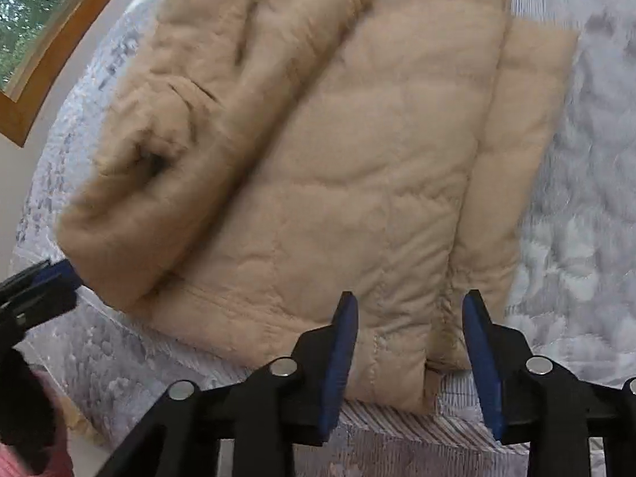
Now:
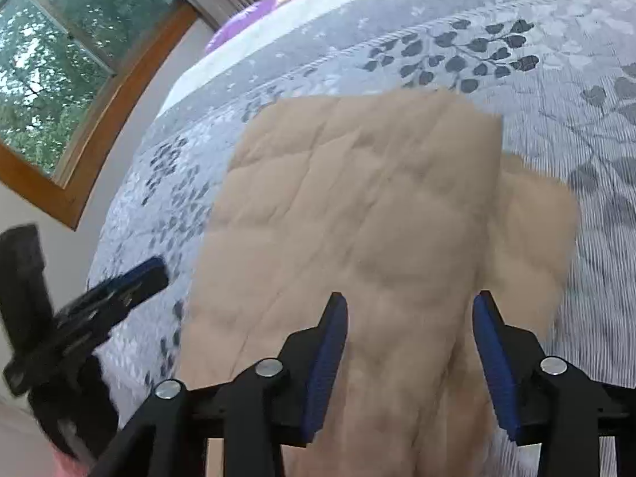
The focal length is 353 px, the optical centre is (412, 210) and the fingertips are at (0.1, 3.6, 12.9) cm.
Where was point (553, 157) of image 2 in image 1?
[566, 7]
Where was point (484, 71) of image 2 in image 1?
out of view
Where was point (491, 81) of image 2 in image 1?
out of view
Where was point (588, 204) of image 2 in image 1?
[602, 44]
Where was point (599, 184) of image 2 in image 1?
[610, 32]
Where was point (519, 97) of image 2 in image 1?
out of view
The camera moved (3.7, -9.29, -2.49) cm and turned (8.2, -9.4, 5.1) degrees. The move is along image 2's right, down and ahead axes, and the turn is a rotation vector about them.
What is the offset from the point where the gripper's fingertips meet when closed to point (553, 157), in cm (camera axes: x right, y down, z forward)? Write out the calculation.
Match in image 1: (566, 7)
Lens distortion: too large to triangulate
Depth ≈ 23.4 cm
Right of the camera ≈ 10.0 cm
Down from the camera ≈ -3.8 cm
Offset = (right, down, depth) - fingertips = (10.0, -3.8, 23.4) - (0.1, 3.6, 12.9) = (9.9, -7.4, 10.5) cm
Between the fingers? no
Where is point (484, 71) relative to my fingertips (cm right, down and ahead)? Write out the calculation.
Match in image 1: out of view, so can't triangulate
Depth ≈ 30.2 cm
Right of the camera ≈ 6.6 cm
Down from the camera ≈ -12.8 cm
Offset = (right, down, depth) - fingertips = (6.6, -12.8, 30.2) - (0.1, 3.6, 12.9) = (6.5, -16.4, 17.3) cm
Between the fingers? no
